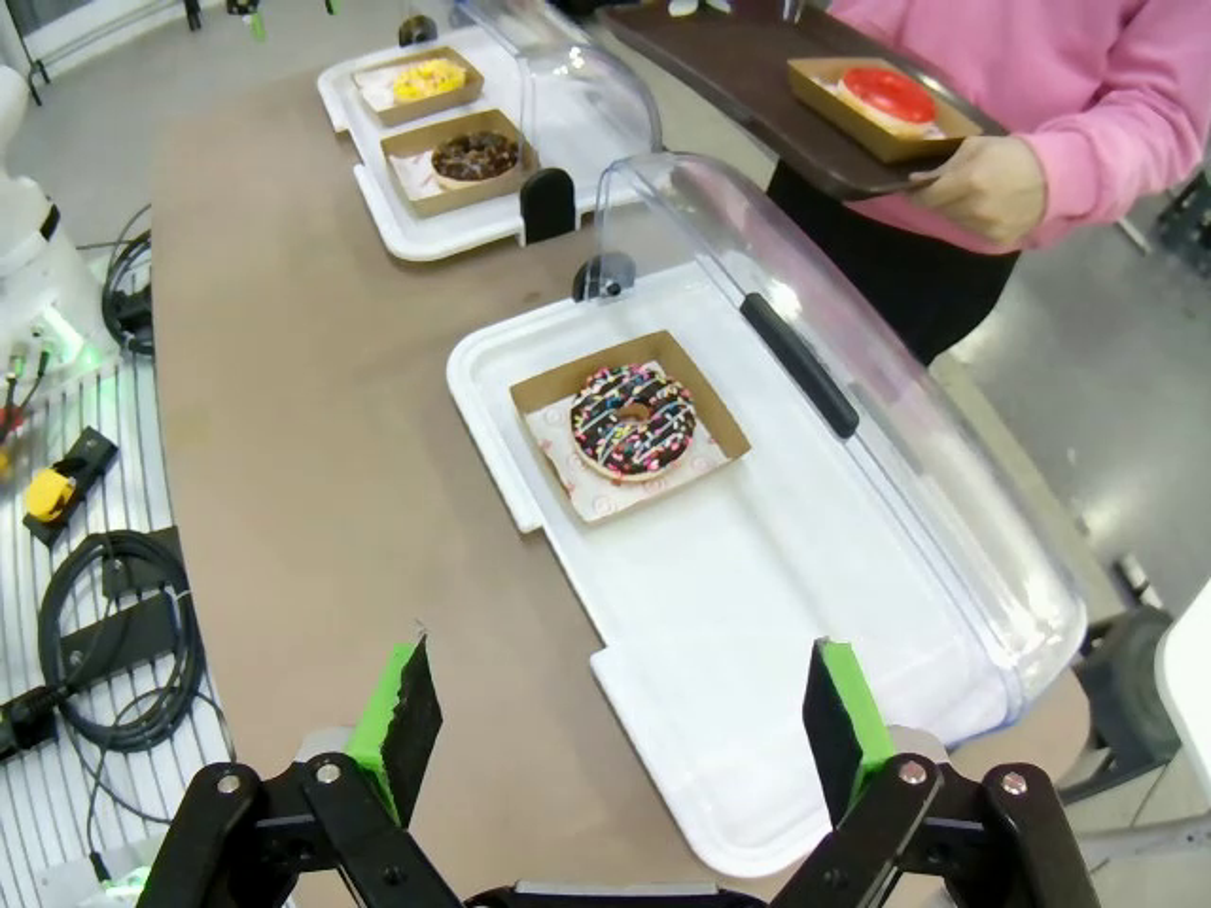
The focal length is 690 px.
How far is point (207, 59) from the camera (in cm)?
230.3
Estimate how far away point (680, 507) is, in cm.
50.8
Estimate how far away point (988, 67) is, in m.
0.521
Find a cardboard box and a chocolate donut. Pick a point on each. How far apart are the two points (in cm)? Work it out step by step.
Cardboard box: at (375, 80), depth ≈ 77.3 cm
Chocolate donut: at (632, 417), depth ≈ 50.3 cm
Gap across the image ≈ 57.8 cm
Depth gap = 77.3 − 50.3 = 27.0 cm
Straight-line distance = √(gap across the image² + depth gap²) = √(57.8² + 27.0²) = 63.8 cm
